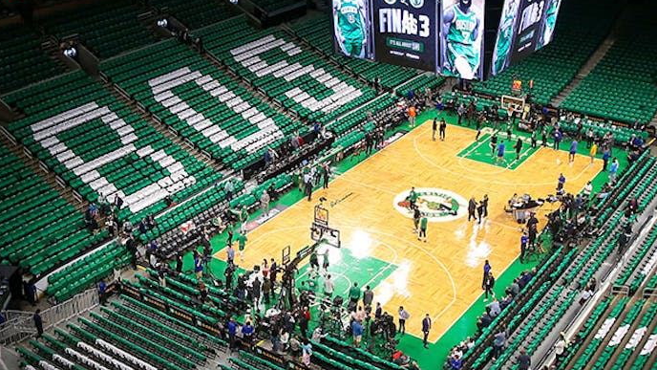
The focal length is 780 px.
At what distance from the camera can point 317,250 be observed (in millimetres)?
23050

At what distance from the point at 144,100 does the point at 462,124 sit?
40.5 feet

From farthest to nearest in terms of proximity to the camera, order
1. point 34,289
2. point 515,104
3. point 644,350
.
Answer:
point 515,104 → point 34,289 → point 644,350

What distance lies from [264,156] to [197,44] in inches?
293

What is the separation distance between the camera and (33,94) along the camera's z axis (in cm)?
2788

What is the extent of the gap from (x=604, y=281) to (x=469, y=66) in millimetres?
6704

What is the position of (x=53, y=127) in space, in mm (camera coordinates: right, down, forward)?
(-8931, -1965, 27080)

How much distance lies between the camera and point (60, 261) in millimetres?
22559

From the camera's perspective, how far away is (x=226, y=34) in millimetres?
33830

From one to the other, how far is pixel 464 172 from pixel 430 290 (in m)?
7.54

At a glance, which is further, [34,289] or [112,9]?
[112,9]

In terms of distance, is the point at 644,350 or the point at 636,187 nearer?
the point at 644,350

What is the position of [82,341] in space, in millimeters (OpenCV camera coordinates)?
(-5703, 3639, 19779)

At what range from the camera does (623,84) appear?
30941mm

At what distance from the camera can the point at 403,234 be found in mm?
23683

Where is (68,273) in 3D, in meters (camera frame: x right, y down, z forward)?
(-6.79, 2.29, 22.09)

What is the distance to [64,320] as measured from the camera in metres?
20.9

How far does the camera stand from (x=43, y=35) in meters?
30.2

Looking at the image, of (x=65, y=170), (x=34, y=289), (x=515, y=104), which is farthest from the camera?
(x=515, y=104)

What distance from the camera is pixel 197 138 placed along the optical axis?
2845cm

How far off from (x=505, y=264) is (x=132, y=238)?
10719 millimetres

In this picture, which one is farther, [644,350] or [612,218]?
[612,218]

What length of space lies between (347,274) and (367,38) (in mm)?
6516
